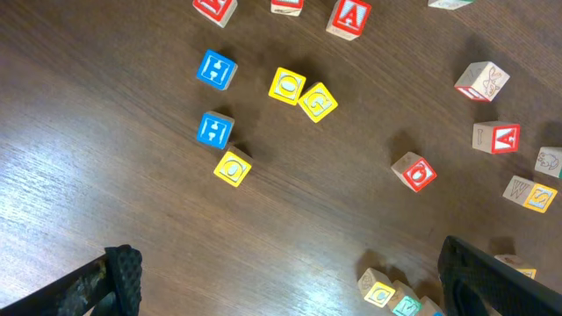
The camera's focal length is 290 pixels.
Operator: If the camera panned left, would the wooden block at pixel [480, 82]'s distance from the centre of the view grow?
Robot: yes
Operator: On a slide of this picture viewed from its reverse side, which way from the small yellow block at pixel [287, 84] is the wooden block at pixel [480, 82], right or left?
Robot: left
